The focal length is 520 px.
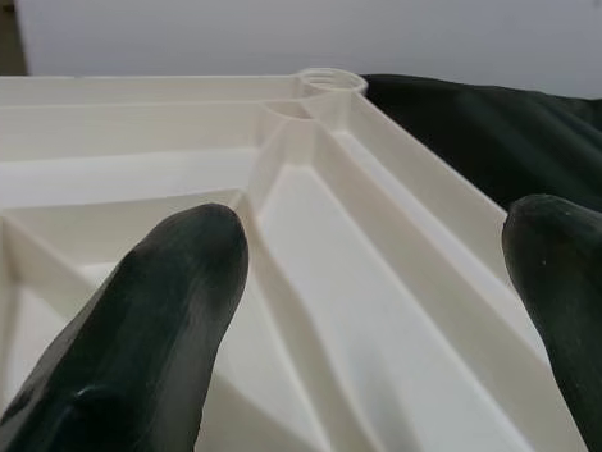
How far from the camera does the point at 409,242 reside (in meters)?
0.239

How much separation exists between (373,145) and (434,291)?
11.6cm

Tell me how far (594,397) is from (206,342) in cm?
5.7

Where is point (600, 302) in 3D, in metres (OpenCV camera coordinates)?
(0.041, 0.011, 0.070)

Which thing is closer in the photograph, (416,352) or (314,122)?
(416,352)

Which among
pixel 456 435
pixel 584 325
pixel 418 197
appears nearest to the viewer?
pixel 584 325

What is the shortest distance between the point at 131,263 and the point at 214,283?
0.014m

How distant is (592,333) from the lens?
0.072m

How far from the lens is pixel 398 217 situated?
0.248 meters

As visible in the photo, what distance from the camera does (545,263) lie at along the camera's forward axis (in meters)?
0.085

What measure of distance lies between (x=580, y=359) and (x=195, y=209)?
2.66 inches

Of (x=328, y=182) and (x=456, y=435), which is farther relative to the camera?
(x=328, y=182)

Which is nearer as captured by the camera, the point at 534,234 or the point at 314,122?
the point at 534,234

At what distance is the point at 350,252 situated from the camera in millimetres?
247

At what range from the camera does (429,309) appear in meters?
0.216

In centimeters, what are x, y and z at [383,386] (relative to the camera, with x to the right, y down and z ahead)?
(2.8, 5.4, 18.0)

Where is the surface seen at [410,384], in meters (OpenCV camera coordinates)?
(0.038, 0.055, 0.183)

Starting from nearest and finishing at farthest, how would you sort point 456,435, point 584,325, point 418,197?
point 584,325 < point 456,435 < point 418,197

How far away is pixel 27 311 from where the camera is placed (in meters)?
0.190

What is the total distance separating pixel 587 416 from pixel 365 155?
0.242 meters

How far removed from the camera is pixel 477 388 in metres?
0.187

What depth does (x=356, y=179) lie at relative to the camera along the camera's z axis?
10.93 inches
